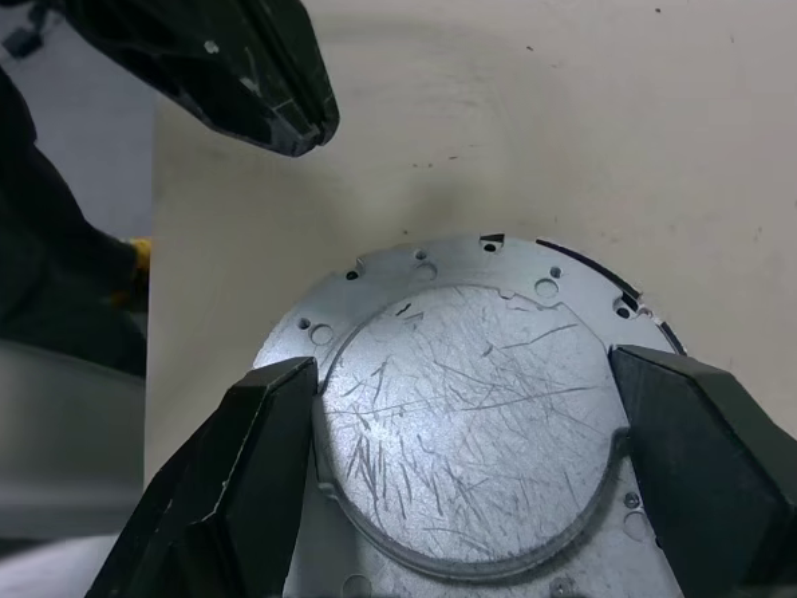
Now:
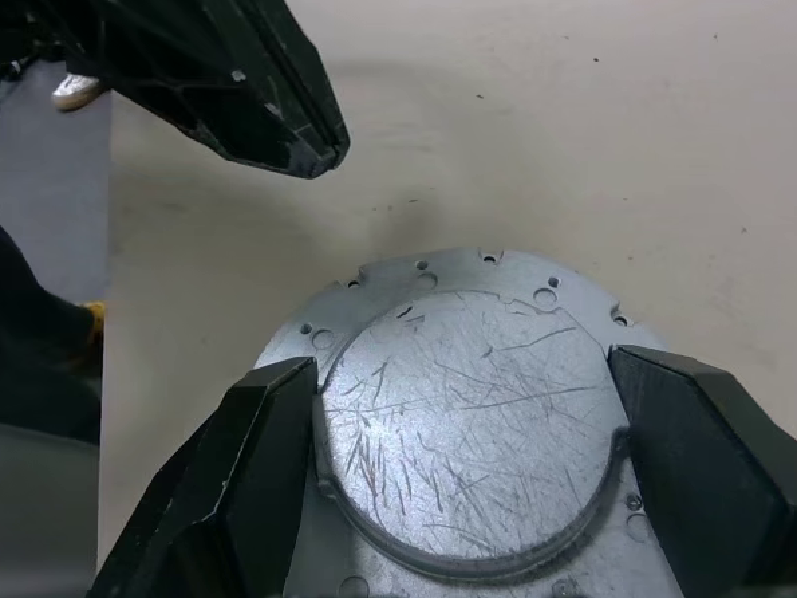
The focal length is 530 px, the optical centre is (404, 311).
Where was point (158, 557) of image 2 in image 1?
on the gripper
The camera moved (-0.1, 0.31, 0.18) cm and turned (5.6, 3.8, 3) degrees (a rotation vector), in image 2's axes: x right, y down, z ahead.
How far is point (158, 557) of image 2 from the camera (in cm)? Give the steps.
Match in image 1: it moves with the camera, so can't triangulate
Depth: about 5.6 cm
